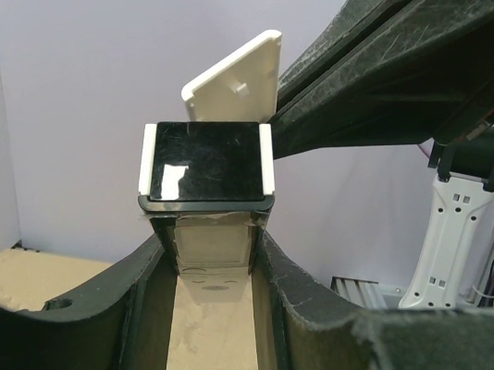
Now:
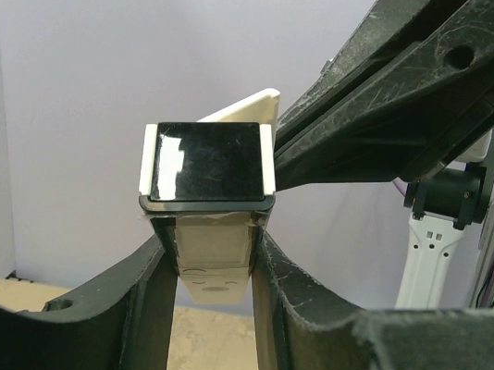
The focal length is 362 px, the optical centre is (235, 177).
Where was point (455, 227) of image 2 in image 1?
[485, 188]
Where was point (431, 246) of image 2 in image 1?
[457, 209]
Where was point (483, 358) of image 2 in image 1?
on the gripper
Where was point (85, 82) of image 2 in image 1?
[84, 43]
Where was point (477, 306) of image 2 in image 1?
[490, 275]
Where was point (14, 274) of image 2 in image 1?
[19, 243]
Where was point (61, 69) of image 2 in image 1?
[58, 29]
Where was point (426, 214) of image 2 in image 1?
[452, 175]
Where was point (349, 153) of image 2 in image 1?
moved
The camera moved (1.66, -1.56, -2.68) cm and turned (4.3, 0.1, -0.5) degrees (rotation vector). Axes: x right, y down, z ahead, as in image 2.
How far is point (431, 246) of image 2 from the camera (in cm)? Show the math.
In image 1: (457, 209)
Lens distortion: small
With the camera's turn undone = (457, 209) rotated by (-4.3, -0.1, 0.5) degrees = (458, 239)
Shift in x = 458 - 431 = 27 px
Pixels from centre = 458 - 235 = 223 px
Depth = (focal length × move right - pixels from centre × move ahead) / shift = (362 × 1.66 - 223 × (-2.68)) / 27 = (600.92 - (-597.64)) / 27 = 1198.56 / 27 = 44.4 cm
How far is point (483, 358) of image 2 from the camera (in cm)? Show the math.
In image 1: it moves with the camera, so can't triangulate
Depth by eye ≈ 3.1 cm
